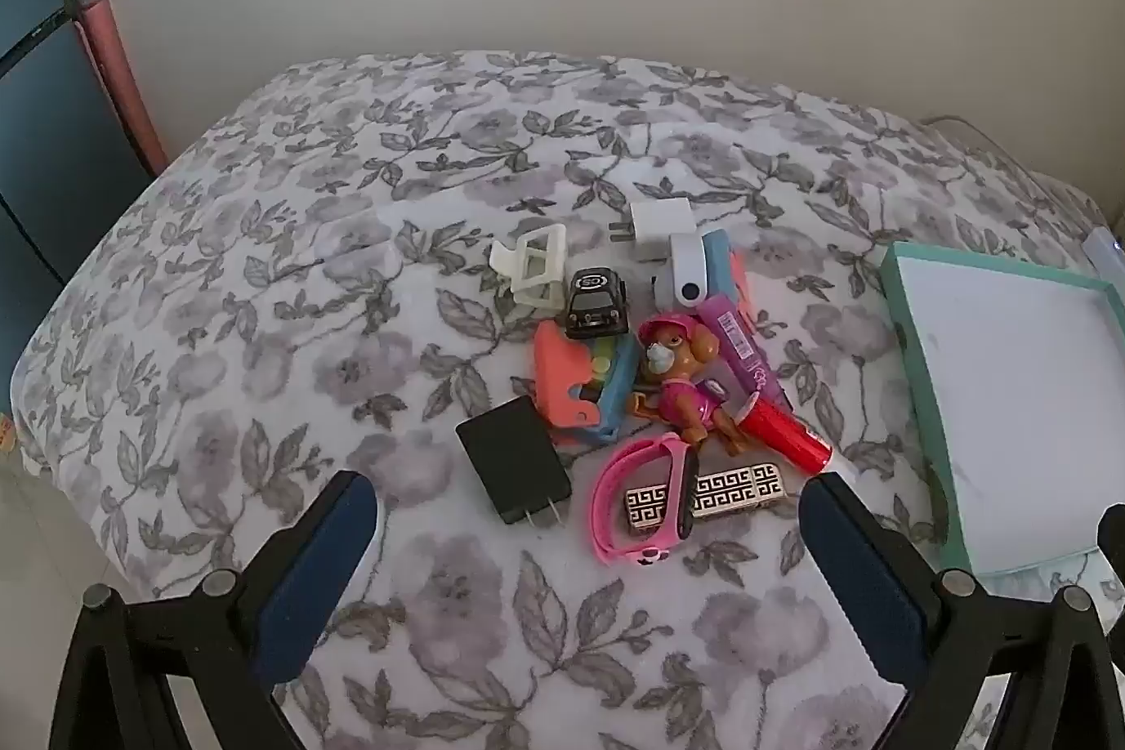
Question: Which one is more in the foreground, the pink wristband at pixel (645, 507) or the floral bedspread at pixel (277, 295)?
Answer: the pink wristband

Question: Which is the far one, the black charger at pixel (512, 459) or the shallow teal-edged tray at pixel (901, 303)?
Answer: the shallow teal-edged tray

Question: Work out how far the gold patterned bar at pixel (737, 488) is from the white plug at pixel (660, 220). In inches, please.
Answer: approx. 7.2 in

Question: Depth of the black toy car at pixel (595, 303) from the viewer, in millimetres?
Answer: approx. 264 mm

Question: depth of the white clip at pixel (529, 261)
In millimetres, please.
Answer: approx. 316 mm

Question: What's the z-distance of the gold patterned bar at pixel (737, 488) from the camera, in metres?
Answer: approx. 0.231 m

